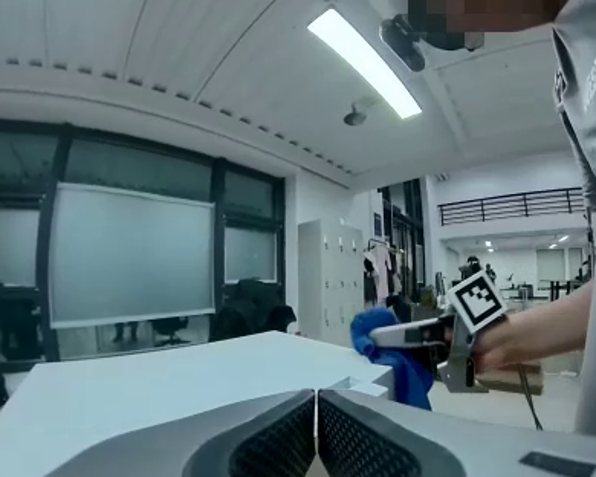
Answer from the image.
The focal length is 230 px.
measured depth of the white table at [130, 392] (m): 0.18
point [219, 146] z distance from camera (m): 2.54
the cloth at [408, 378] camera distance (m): 0.24
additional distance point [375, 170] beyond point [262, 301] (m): 2.33
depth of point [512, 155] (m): 2.17
